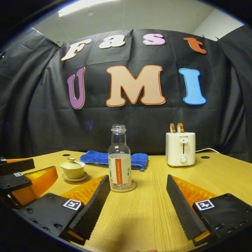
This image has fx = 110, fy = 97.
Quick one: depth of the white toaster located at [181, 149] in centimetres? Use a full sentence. The camera is separated from the white toaster located at [181, 149] by 47.8 cm.
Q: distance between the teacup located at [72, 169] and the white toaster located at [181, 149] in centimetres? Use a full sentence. The distance separating the teacup located at [72, 169] and the white toaster located at [181, 149] is roughly 44.4 cm.
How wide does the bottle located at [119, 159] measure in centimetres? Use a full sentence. The bottle located at [119, 159] measures 6.1 cm across.
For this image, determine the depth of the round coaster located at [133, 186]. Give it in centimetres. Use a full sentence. From where the picture was taken, the round coaster located at [133, 186] is about 30.3 cm away.
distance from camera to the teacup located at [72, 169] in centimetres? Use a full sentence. The range from the camera to the teacup located at [72, 169] is 28.8 cm.
